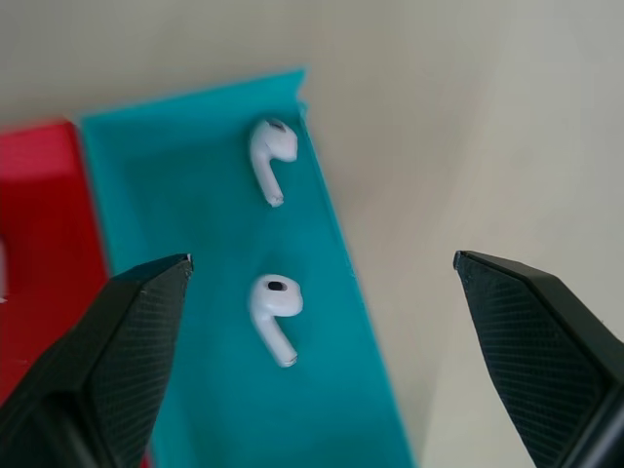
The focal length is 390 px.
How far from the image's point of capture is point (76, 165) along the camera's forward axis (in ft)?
0.48

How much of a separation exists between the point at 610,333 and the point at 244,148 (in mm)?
137

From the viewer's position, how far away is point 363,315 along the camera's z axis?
15.2 cm

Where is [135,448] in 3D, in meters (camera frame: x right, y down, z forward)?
(-0.030, 0.039, 0.068)

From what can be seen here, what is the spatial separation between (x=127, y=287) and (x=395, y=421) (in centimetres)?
11.3

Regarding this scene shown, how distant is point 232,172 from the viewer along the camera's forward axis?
0.16 meters

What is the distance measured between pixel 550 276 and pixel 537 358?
0.02m

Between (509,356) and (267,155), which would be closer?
(509,356)

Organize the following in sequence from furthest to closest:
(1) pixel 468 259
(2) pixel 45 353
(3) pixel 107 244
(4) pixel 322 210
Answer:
(4) pixel 322 210, (3) pixel 107 244, (1) pixel 468 259, (2) pixel 45 353

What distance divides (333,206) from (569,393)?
11.3cm

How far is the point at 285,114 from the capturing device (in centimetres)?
16.2

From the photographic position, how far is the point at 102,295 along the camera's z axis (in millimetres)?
70

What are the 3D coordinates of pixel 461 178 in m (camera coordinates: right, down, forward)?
(0.071, -0.024, 0.175)

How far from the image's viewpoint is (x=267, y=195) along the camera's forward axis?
0.16 meters

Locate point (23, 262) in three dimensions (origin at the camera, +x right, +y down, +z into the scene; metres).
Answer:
(-0.105, 0.012, 0.143)

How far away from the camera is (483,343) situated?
8.9cm

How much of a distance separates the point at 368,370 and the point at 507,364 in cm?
7.5

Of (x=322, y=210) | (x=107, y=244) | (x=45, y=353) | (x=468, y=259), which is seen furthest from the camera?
(x=322, y=210)

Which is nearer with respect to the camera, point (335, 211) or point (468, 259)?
point (468, 259)

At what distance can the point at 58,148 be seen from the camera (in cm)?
13.7

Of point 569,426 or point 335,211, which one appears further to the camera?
point 335,211

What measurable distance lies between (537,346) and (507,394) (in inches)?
0.61

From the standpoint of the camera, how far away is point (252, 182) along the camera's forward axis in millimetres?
162
